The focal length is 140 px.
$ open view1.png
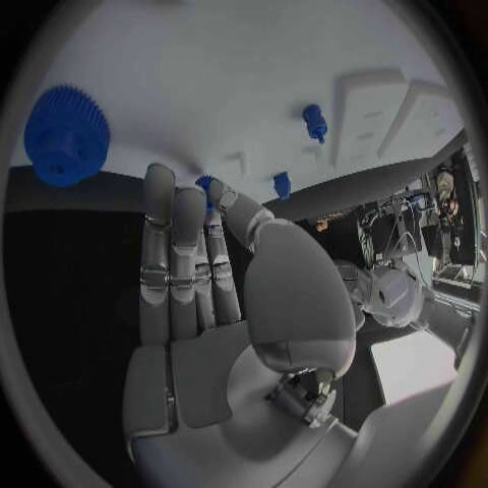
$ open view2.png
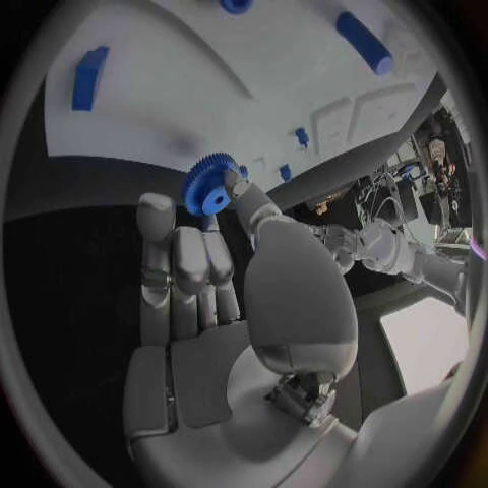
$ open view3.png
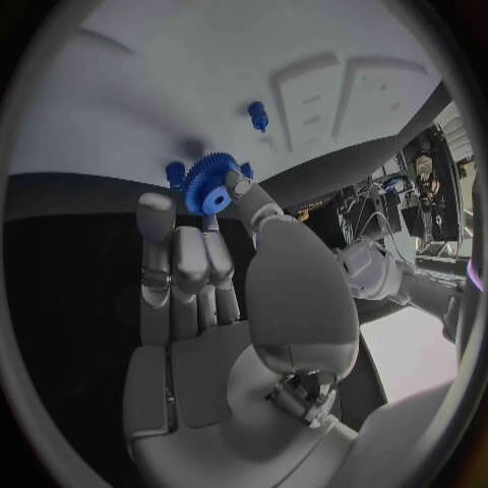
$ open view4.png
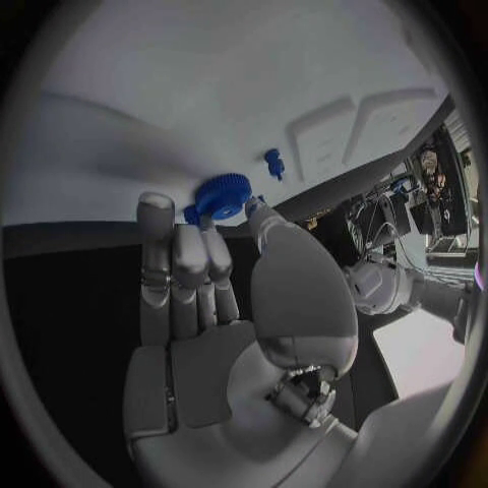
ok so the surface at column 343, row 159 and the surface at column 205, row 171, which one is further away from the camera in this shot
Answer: The surface at column 343, row 159.
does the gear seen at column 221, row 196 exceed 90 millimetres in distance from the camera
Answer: Yep.
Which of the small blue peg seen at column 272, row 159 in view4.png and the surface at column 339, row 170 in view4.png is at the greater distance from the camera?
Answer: The surface at column 339, row 170 in view4.png.
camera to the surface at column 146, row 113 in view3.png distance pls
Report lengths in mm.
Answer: 66 millimetres.
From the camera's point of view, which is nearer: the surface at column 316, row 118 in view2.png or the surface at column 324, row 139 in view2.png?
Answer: The surface at column 316, row 118 in view2.png.
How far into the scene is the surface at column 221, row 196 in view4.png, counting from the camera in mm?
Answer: 125 millimetres.
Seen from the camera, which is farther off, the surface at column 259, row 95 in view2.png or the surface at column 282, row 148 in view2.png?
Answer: The surface at column 282, row 148 in view2.png.
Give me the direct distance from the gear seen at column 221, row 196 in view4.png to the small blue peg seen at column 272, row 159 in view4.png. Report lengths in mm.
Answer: 53 millimetres.
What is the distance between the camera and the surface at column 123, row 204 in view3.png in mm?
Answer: 167 millimetres.
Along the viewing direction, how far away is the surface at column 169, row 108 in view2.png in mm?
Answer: 79 millimetres.
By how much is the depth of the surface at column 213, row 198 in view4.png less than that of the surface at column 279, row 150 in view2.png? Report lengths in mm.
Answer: 59 millimetres.
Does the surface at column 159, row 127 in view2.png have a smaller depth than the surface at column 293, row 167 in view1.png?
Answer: Yep.
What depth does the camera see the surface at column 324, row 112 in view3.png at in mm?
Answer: 98 millimetres.
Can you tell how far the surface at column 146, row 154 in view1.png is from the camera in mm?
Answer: 80 millimetres.
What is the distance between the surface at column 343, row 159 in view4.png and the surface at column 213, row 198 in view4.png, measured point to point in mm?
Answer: 166 millimetres.
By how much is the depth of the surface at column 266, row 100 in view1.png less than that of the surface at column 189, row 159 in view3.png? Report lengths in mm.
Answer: 70 millimetres.
